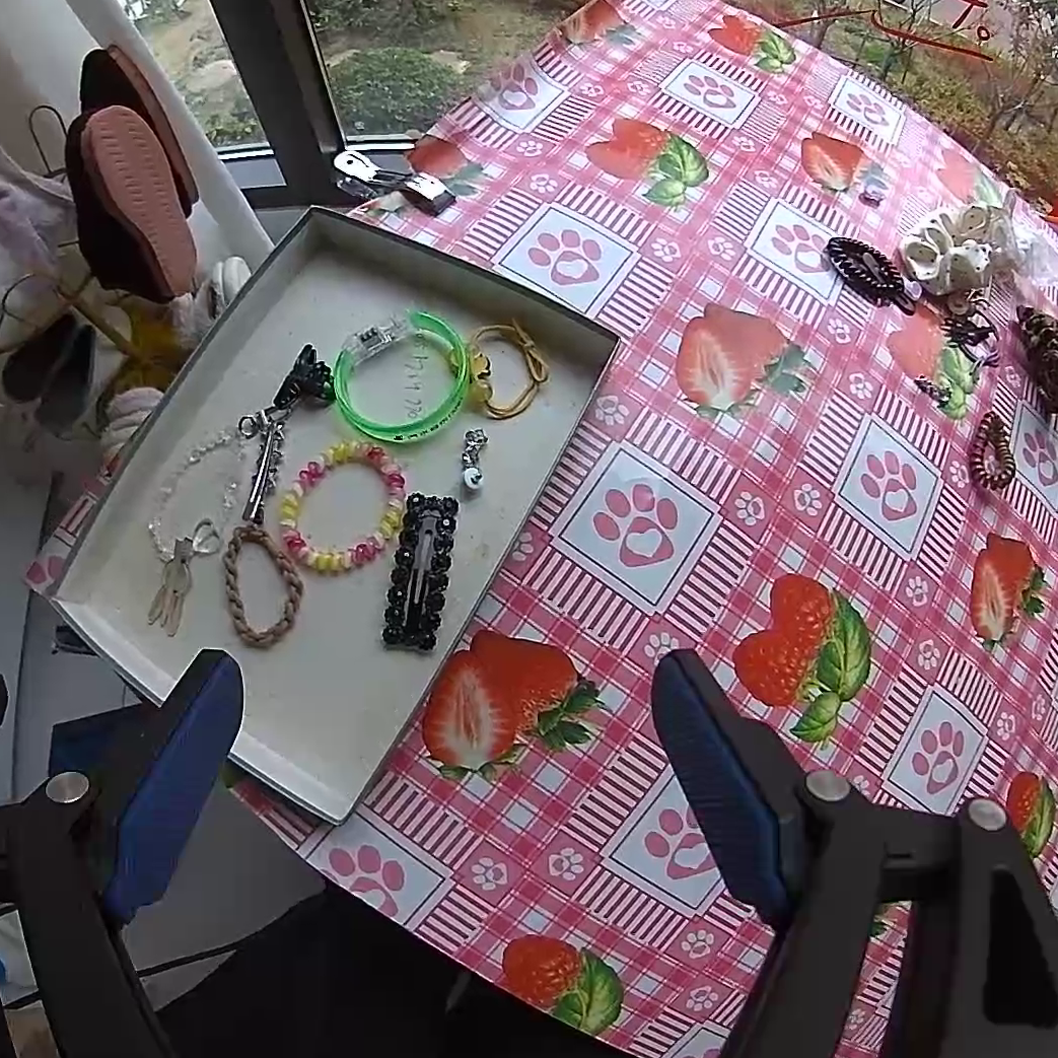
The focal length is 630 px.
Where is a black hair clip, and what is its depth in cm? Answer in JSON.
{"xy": [419, 579], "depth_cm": 31.9}
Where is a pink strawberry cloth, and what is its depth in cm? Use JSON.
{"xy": [639, 171], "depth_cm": 39.1}
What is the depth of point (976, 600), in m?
0.294
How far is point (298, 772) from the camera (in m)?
0.303
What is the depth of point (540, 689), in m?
0.310
